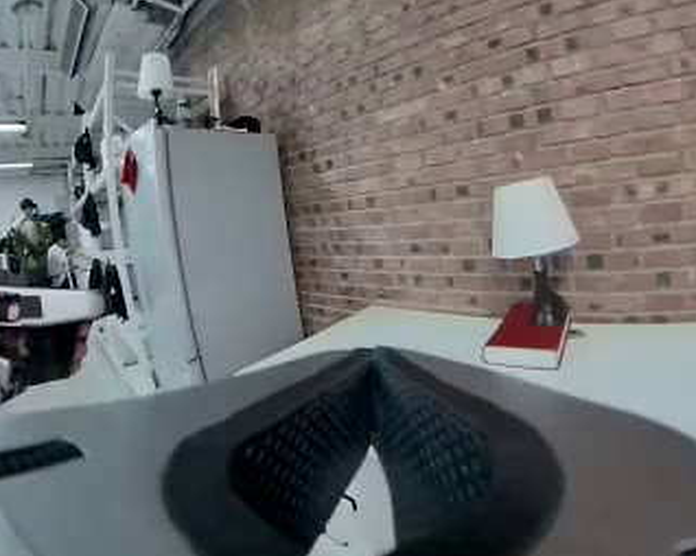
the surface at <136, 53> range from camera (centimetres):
199
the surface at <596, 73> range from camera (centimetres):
59
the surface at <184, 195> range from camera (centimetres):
107
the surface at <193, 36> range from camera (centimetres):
181
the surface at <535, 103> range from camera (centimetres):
72
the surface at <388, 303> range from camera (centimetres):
126
